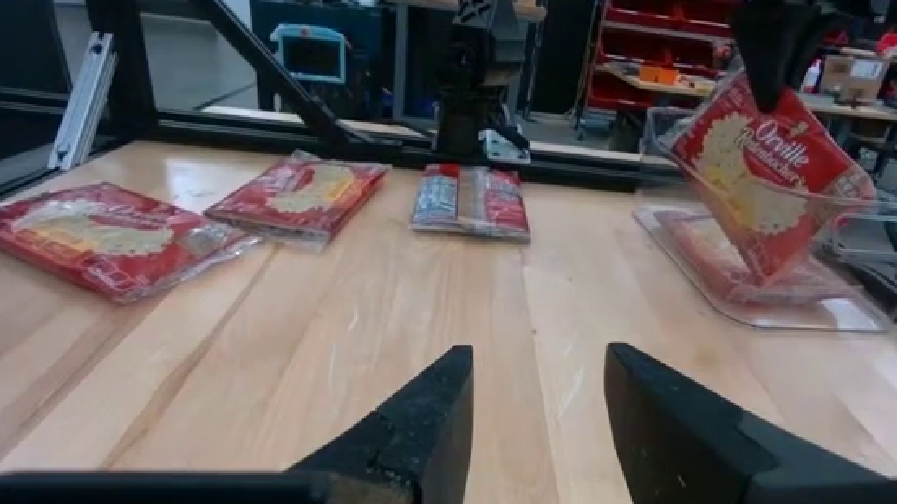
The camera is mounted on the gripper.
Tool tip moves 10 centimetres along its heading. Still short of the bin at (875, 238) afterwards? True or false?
True.
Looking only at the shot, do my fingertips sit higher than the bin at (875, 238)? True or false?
False.
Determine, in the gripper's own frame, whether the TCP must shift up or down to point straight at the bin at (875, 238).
Down.
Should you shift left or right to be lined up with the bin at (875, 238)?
right
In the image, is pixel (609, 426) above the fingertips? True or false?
False.
